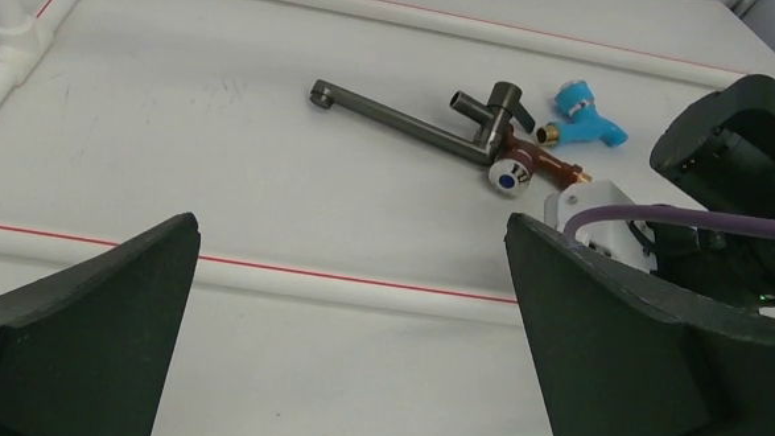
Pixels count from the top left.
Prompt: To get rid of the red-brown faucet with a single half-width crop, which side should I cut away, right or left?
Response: Right.

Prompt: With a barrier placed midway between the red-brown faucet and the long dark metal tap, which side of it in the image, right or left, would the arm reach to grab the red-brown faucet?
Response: Right.

